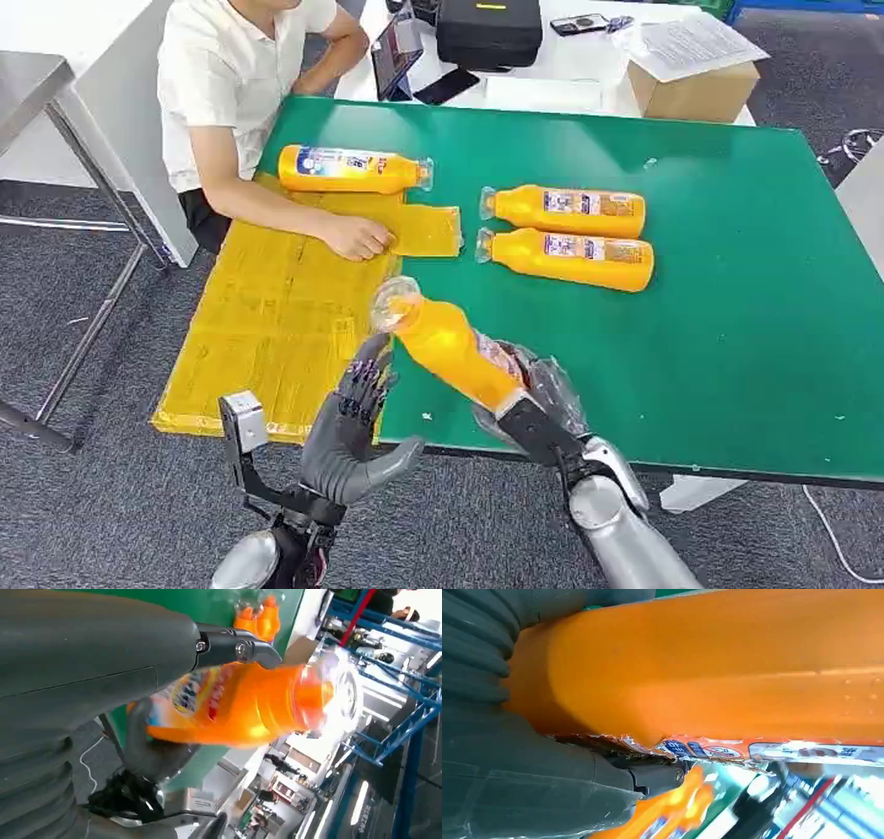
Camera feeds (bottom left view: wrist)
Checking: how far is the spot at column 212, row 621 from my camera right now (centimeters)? 42.4 cm from the camera.
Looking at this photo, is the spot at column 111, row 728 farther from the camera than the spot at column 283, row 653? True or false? false
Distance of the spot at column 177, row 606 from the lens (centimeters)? About 34.1 cm from the camera.
